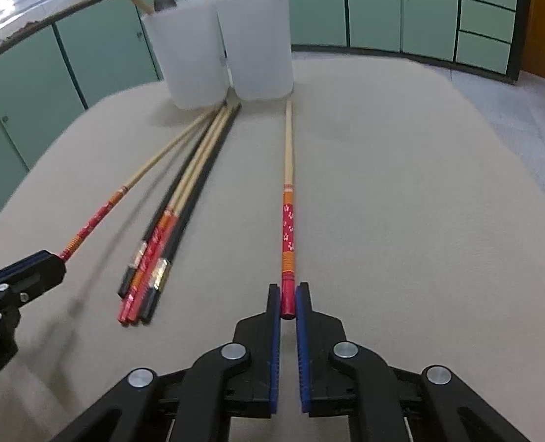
The range from the camera to pixel <133, 208> is 21.9 centimetres.
The range from the camera to pixel <315, 44> is 186.4 centimetres.
Pixel <307, 126> is at a depth of 25.7 centimetres.
Along the camera's viewing axis, pixel <135, 100> is 38.5 centimetres out.
